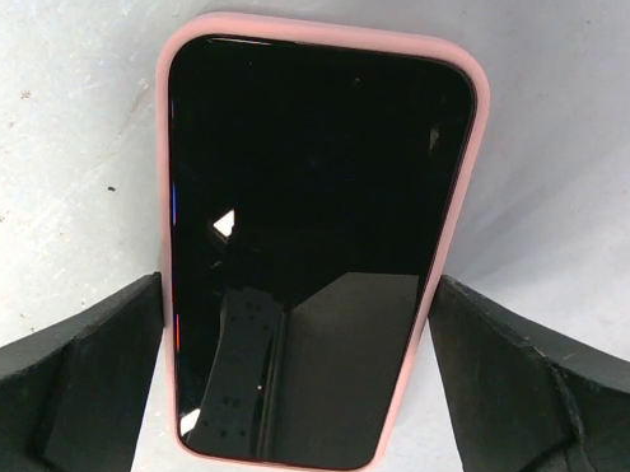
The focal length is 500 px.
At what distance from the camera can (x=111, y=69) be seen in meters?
0.12

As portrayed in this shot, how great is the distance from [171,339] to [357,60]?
3.83 inches

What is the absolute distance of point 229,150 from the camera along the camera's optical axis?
11.9cm

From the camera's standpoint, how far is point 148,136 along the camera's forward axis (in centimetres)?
12.8

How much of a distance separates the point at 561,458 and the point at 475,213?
3.01 inches

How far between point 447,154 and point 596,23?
44 millimetres

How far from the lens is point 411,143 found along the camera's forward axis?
0.385 ft

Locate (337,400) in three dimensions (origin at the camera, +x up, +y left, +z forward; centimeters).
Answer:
(-5.3, -0.7, 16.1)

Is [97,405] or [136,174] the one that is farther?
[136,174]

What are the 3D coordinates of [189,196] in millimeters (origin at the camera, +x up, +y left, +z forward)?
(10, 32, 125)

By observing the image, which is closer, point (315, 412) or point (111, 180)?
point (111, 180)

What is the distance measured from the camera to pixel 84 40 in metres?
0.12

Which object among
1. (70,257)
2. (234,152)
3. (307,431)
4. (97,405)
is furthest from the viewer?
(307,431)

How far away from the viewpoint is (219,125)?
0.12 meters

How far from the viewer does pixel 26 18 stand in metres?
0.11

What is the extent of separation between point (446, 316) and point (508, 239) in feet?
0.11

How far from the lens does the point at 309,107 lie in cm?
11.3

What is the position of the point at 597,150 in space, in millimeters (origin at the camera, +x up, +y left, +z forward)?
(22, -73, 130)

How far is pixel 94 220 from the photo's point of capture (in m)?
0.14

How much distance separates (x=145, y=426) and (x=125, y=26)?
0.474ft

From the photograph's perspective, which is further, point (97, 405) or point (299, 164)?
point (299, 164)

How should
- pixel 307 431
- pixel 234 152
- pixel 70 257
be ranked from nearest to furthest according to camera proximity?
pixel 234 152 < pixel 70 257 < pixel 307 431

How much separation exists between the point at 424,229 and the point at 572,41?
0.182 feet
